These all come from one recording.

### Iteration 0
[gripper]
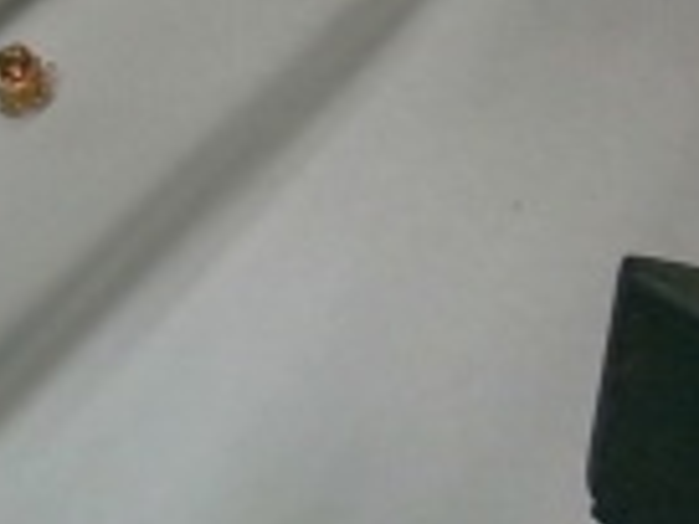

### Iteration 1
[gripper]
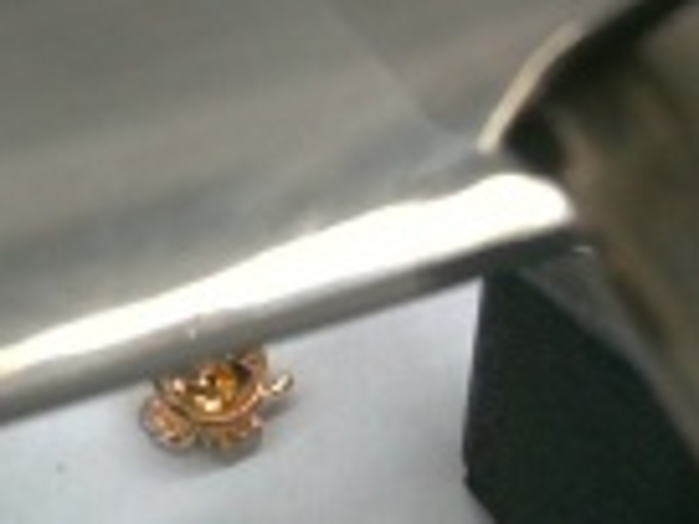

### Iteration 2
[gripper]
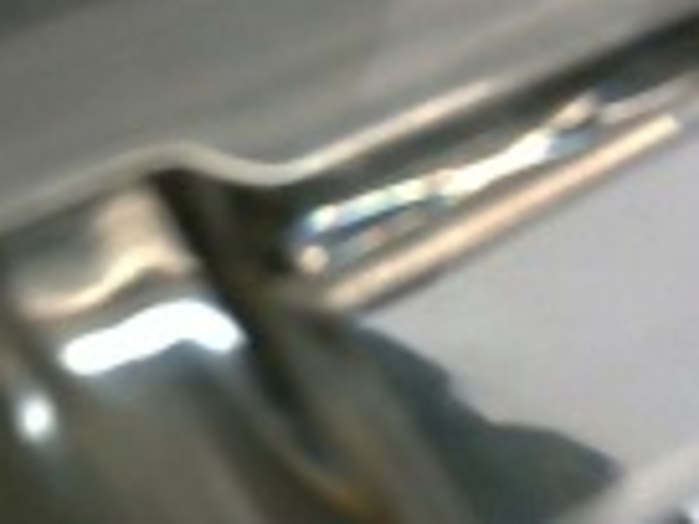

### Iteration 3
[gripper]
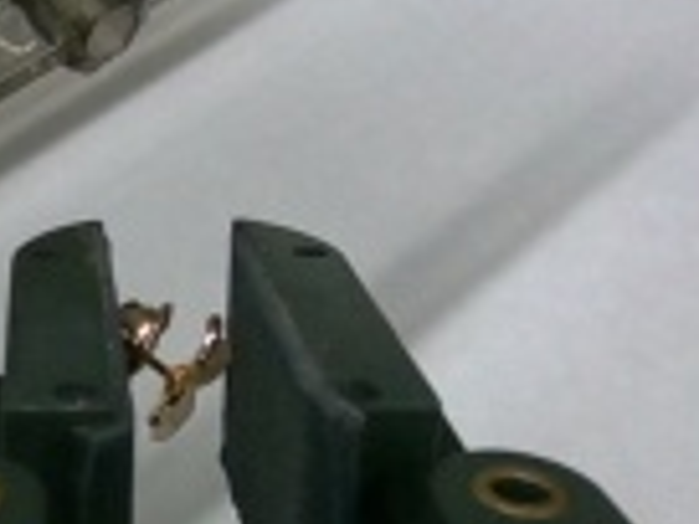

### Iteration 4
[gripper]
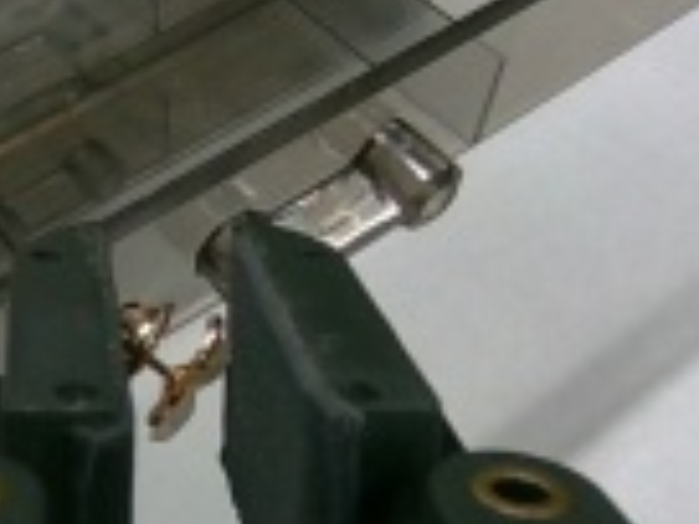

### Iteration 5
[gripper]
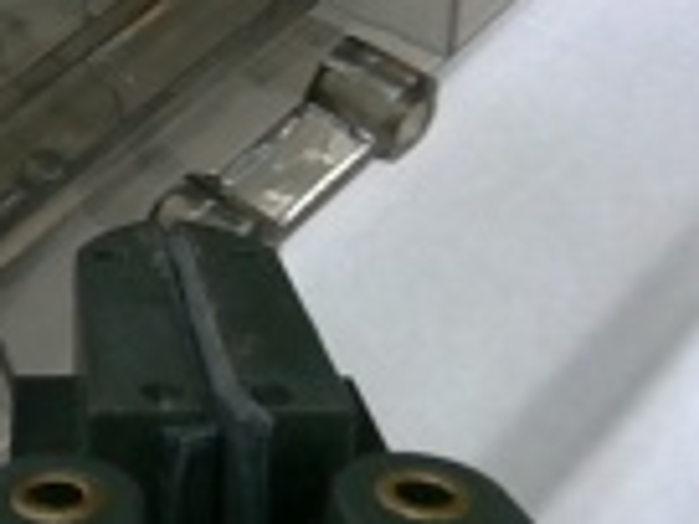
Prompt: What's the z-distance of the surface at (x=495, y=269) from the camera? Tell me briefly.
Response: It's about 213 mm away.

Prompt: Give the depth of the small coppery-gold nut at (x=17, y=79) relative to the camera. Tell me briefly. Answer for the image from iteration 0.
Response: 219 mm or so.

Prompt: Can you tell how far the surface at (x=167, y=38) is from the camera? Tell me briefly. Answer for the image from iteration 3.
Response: Maybe 215 mm.

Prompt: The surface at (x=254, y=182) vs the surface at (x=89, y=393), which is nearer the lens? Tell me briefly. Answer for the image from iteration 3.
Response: The surface at (x=89, y=393) is closer to the camera.

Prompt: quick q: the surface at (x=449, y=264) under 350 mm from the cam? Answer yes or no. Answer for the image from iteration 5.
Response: Yes.

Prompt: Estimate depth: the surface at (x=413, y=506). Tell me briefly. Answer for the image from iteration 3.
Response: Looks like 74 mm.

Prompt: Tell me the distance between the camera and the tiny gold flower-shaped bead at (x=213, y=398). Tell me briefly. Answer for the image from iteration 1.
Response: Looks like 107 mm.

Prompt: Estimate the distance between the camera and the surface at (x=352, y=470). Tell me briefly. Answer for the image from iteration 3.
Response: That's 76 mm.

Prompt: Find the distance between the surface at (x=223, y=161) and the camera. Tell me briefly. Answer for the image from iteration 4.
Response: Looks like 113 mm.

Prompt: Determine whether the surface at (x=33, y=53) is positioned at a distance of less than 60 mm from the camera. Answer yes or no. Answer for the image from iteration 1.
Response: No.

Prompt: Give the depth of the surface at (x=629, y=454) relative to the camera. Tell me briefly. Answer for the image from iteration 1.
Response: About 80 mm.

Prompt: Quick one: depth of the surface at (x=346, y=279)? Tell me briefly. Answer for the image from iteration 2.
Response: That's 100 mm.

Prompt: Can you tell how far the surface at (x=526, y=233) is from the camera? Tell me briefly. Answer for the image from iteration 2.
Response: I'd say 108 mm.

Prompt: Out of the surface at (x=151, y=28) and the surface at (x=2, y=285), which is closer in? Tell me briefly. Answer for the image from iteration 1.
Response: The nearer one is the surface at (x=2, y=285).

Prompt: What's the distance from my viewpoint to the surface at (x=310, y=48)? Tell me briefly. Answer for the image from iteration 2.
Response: I'd estimate 124 mm.

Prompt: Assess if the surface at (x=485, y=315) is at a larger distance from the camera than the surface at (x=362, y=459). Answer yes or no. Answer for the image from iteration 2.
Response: Yes.

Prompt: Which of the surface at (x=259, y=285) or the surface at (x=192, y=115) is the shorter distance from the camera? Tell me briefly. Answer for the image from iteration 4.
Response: The surface at (x=259, y=285) is in front.

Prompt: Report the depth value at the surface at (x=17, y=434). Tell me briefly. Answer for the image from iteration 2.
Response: About 68 mm.

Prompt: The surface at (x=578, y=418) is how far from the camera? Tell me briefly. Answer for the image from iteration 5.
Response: About 192 mm.

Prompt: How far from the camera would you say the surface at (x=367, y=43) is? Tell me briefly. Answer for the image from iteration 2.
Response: Its depth is about 126 mm.

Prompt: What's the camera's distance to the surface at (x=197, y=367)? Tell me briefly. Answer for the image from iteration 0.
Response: About 190 mm.

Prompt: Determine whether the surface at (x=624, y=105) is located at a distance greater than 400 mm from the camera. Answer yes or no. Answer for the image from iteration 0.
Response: No.

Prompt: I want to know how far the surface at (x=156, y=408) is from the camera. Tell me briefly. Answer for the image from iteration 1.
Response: It's about 106 mm away.

